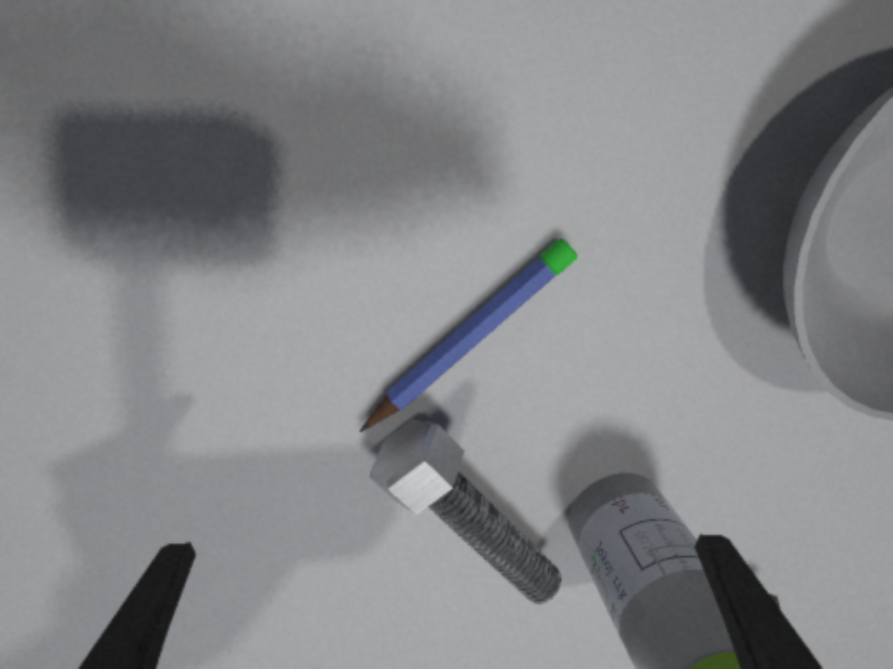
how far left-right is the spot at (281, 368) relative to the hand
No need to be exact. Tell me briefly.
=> Roughly 6 cm left.
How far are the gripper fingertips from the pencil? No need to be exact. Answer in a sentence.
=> I'd put it at 11 cm.
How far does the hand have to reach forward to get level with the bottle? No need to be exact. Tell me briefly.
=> About 5 cm.
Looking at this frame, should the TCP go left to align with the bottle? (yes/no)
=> no
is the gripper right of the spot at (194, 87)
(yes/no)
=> yes
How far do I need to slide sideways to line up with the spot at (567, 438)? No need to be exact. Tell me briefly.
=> Best guess: 6 cm right.
